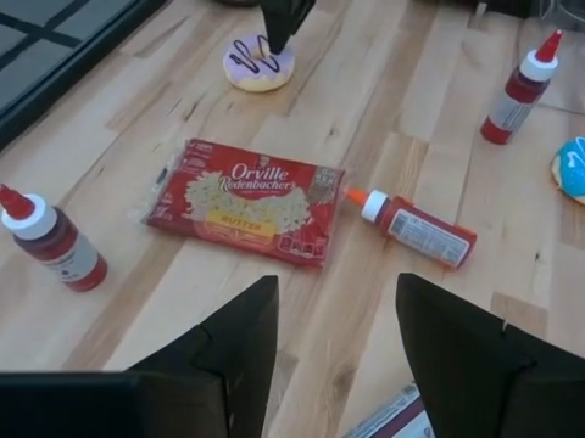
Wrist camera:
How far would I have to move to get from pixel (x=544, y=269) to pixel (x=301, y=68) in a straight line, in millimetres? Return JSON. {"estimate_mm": 346}
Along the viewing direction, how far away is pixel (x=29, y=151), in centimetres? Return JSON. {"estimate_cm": 41.1}
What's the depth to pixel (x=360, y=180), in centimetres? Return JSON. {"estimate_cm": 39.4}
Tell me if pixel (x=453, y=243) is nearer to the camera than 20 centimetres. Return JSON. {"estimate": false}
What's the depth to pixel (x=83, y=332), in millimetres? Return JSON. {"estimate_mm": 310}
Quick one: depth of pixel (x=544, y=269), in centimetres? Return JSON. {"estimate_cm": 34.1}
